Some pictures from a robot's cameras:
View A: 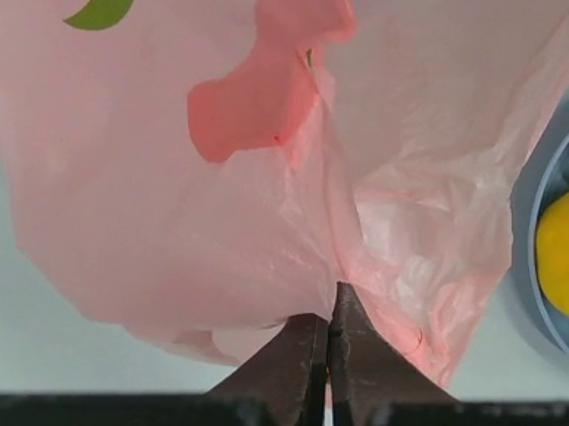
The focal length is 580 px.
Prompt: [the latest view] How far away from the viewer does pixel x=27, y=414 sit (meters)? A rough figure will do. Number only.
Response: 0.04

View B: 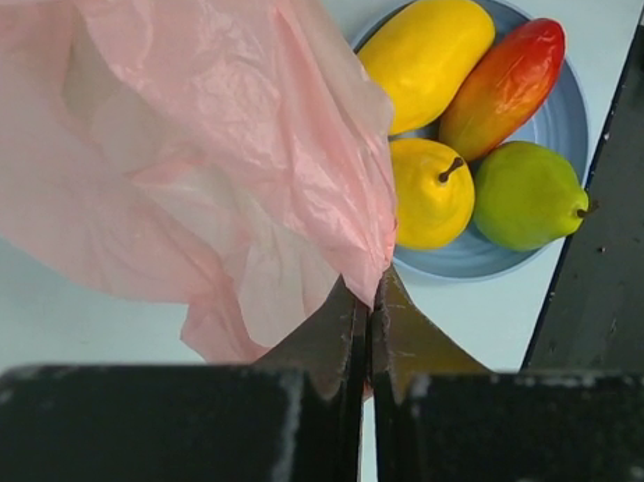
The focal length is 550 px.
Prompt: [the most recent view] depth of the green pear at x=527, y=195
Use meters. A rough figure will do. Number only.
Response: 0.32

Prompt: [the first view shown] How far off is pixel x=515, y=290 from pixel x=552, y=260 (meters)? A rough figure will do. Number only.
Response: 0.05

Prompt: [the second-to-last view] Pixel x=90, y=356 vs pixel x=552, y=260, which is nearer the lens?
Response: pixel x=552, y=260

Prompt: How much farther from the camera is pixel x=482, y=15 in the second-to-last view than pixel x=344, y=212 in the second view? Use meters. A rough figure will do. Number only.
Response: 0.19

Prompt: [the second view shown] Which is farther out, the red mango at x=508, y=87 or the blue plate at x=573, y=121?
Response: blue plate

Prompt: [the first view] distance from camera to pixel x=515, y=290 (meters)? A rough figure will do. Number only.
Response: 0.34

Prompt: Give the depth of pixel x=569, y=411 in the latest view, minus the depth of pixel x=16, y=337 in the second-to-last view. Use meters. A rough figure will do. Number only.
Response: -0.32

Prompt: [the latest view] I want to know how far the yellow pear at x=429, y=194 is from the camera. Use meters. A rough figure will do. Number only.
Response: 0.30

